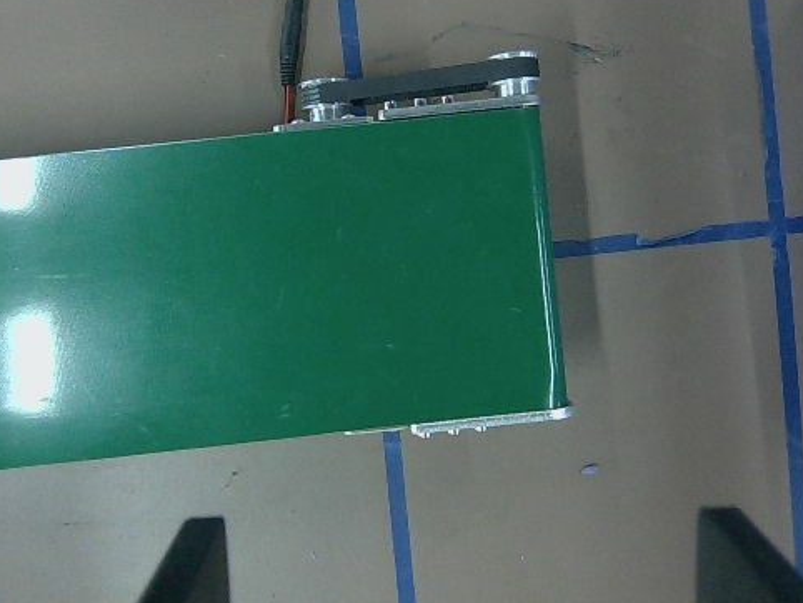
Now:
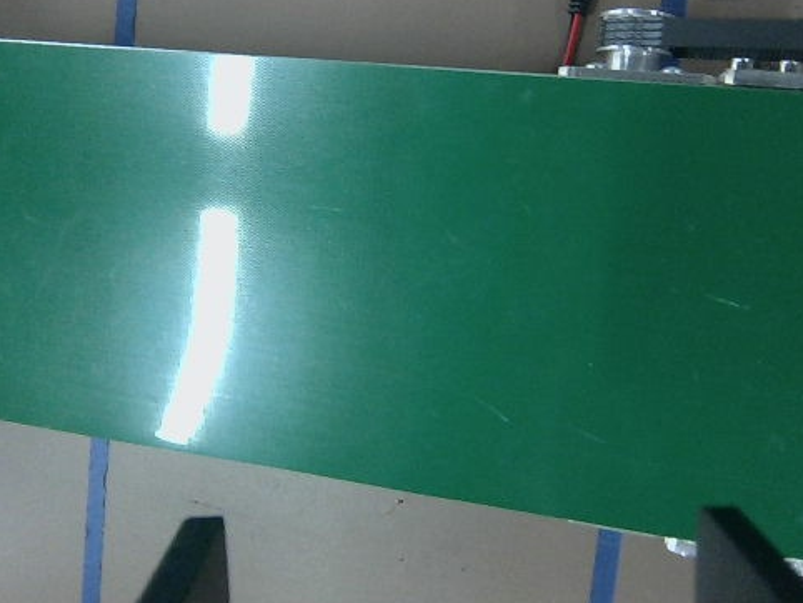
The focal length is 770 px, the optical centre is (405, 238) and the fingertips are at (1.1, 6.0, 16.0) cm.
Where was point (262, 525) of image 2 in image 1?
[126, 526]
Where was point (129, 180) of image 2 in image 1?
out of view
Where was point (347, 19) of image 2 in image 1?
[115, 114]
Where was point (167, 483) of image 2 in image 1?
[38, 514]
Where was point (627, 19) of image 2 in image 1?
[314, 86]
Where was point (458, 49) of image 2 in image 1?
[206, 122]
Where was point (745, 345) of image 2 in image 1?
[425, 291]
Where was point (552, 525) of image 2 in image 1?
[349, 454]
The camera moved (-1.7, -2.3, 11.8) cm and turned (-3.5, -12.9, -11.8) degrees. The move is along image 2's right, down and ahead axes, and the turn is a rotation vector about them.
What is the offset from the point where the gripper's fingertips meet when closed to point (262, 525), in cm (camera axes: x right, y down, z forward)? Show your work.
Same point in image 1: (126, 526)
Lens distortion: small
With the camera's turn undone = (126, 526) rotated by (3.5, 12.9, 11.8) degrees = (269, 418)
Shift in y = 418 − 525 = -107 px
Pixels from centre = 418 − 238 = 180 px
Depth = (focal length × move down − pixels from centre × move ahead) / shift = (770 × (-2.3) − 180 × 11.8) / (-107) = (-1771 − 2124) / (-107) = -3895 / (-107) = 36.4 cm
Right of the camera = (x − centre x) × depth / focal length = (262 − 405) × 36.4 / 770 = -6.8 cm
Down from the camera = (y − centre y) × depth / focal length = (525 − 238) × 36.4 / 770 = 13.6 cm
From the fingertips = (right, down, depth) − fingertips = (-6.8, 13.6, 36.4) − (1.1, 6.0, 16.0) = (-7.9, 7.6, 20.4) cm
Between the fingers? no
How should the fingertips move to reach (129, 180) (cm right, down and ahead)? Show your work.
Same point in image 1: out of view, so can't triangulate
Depth by eye ≈ 29.0 cm
Right of the camera = (x − centre x) × depth / focal length = (129 − 405) × 29.0 / 770 = -10.4 cm
Down from the camera = (y − centre y) × depth / focal length = (180 − 238) × 29.0 / 770 = -2.2 cm
From the fingertips = (right, down, depth) − fingertips = (-10.4, -2.2, 29.0) − (1.1, 6.0, 16.0) = (-11.5, -8.2, 13.0) cm
Between the fingers? no
